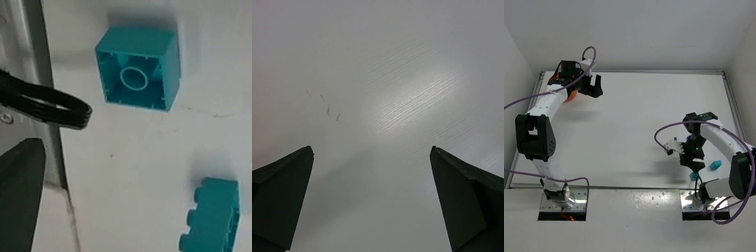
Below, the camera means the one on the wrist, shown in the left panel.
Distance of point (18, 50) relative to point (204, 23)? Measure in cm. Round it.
About 10 cm apart.

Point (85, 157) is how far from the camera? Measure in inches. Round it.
12 in or so.

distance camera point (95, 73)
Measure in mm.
Roughly 243 mm from the viewpoint.

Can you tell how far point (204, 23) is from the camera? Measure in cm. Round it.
Depth: 20 cm.

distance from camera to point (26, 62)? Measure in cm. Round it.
Maybe 25 cm.

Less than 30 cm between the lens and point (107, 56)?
yes

